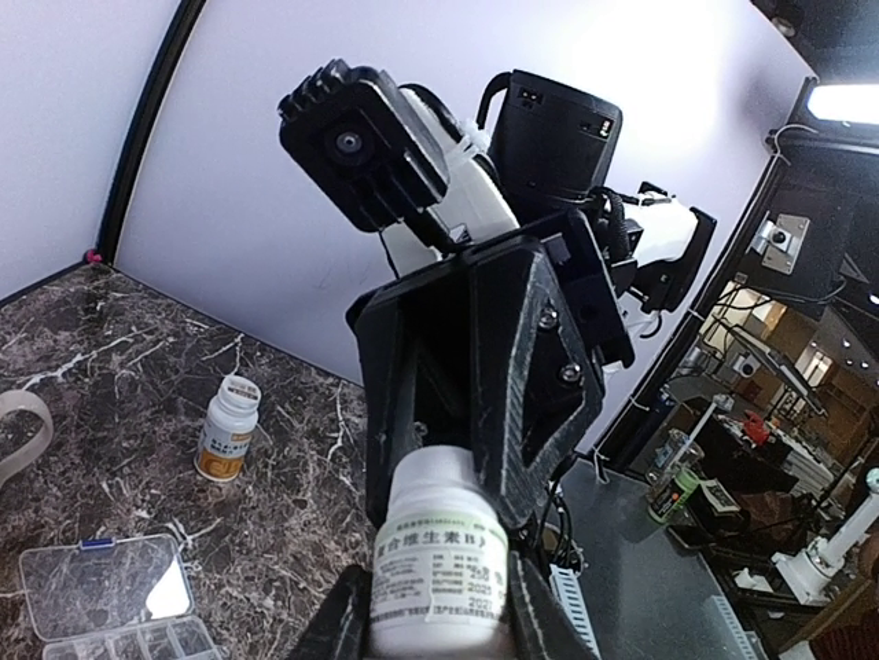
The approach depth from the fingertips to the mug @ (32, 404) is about 13.5 centimetres.
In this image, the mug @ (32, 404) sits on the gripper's left.
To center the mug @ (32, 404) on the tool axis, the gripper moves 27.2 centimetres to the left and 5.5 centimetres down.
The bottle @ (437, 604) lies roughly 2.4 centimetres from the fingertips.
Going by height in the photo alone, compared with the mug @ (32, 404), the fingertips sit lower.
